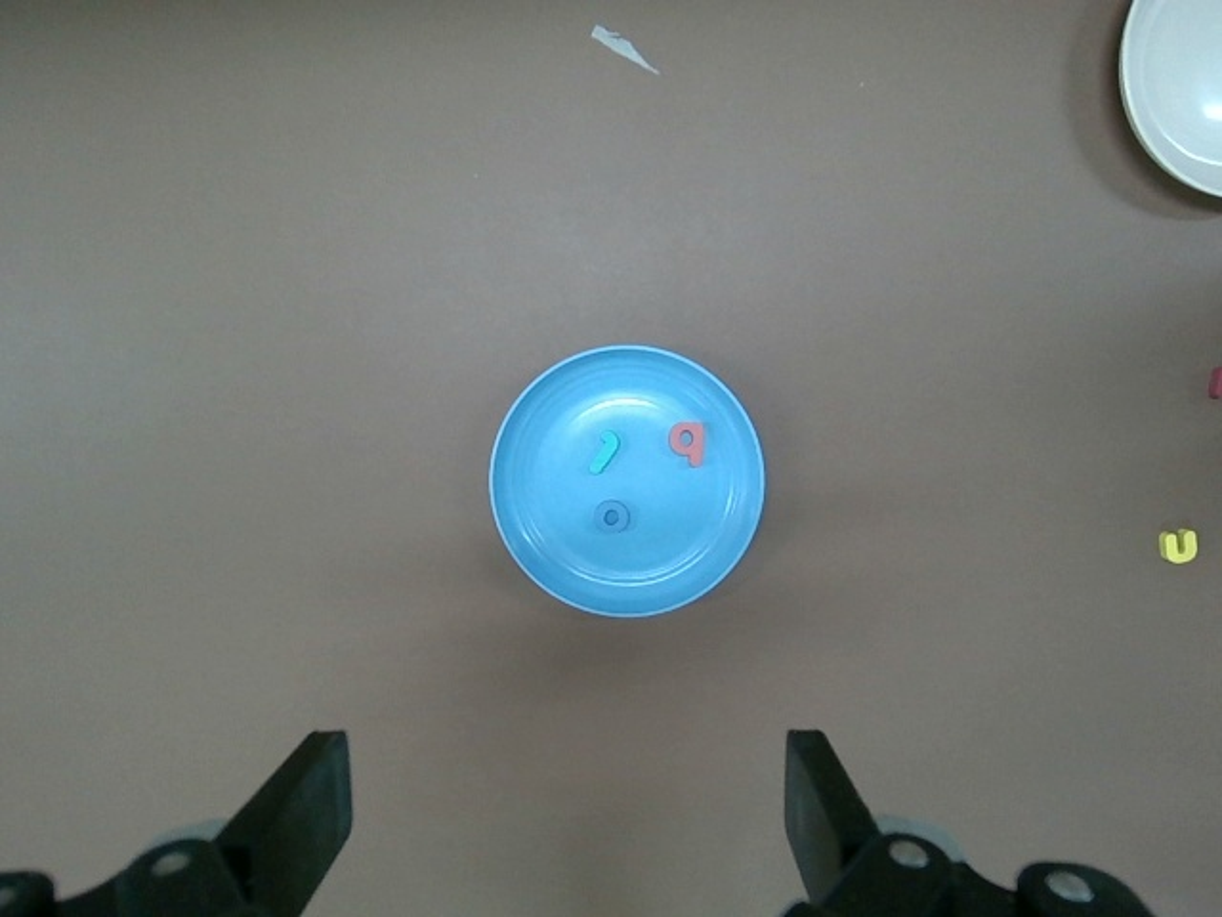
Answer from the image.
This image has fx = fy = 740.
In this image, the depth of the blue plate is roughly 54.9 cm.
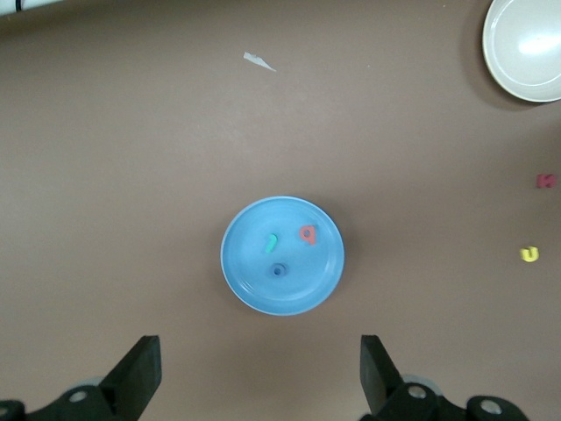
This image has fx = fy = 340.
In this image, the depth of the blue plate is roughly 56.5 cm.
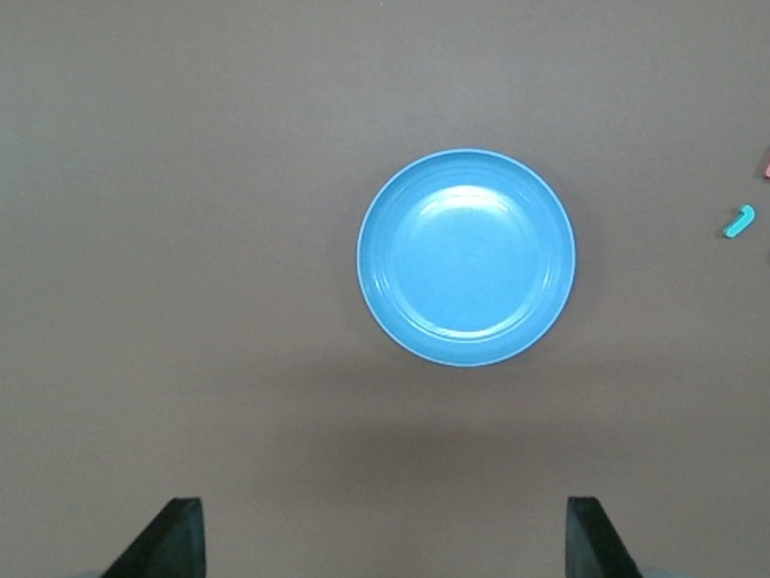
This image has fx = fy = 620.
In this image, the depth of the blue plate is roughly 57.3 cm.
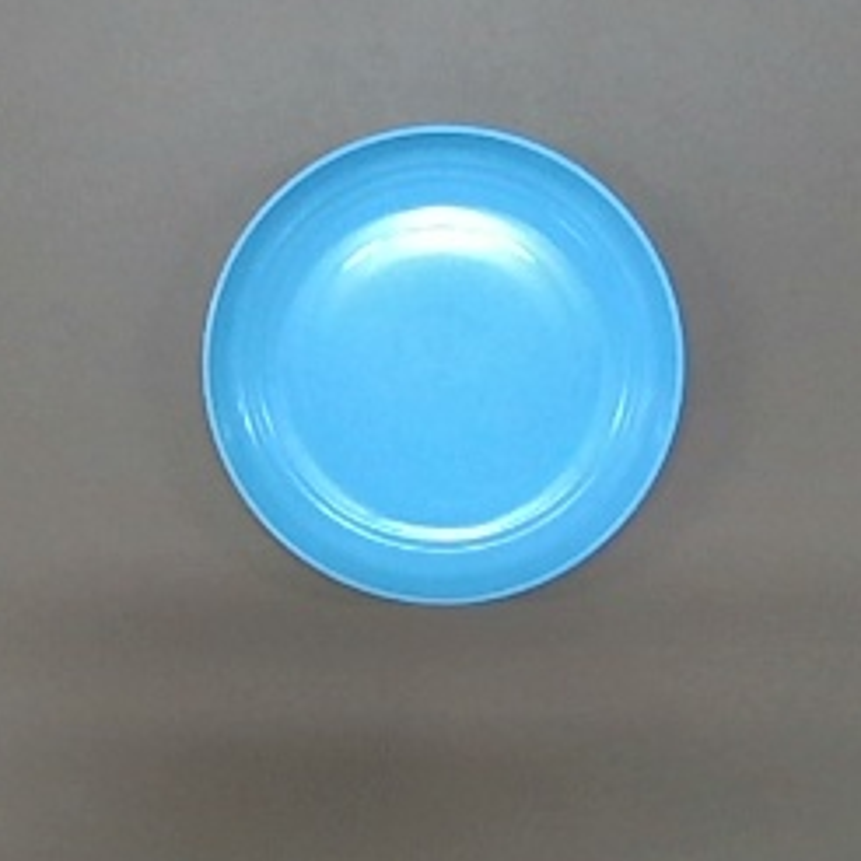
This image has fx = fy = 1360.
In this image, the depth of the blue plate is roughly 57.4 cm.
